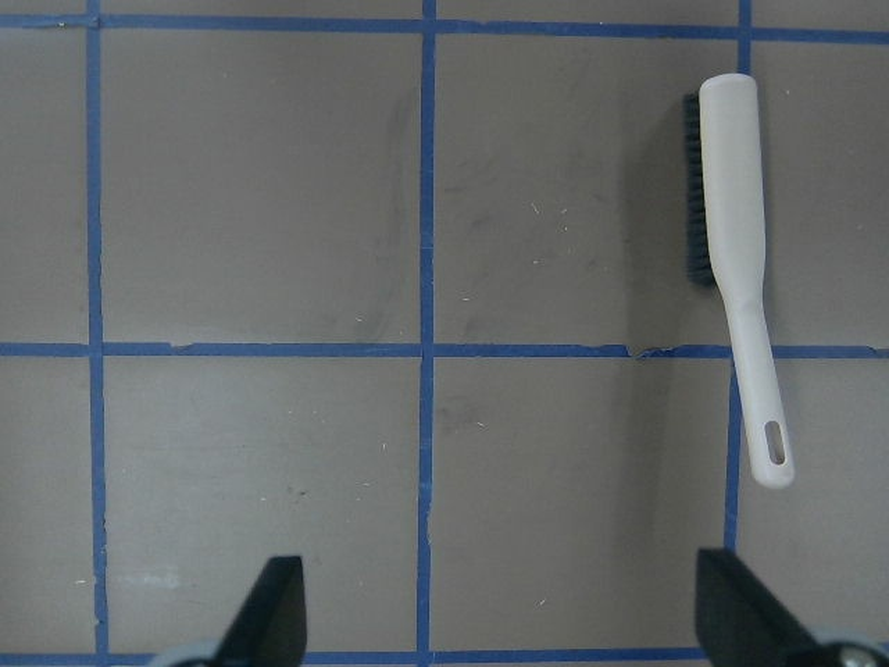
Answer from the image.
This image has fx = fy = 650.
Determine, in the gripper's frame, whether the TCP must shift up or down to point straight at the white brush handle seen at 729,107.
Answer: up
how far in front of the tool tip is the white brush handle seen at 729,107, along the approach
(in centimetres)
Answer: 29.2 centimetres
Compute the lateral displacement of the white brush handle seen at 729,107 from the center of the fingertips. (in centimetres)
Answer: right by 17.4 centimetres
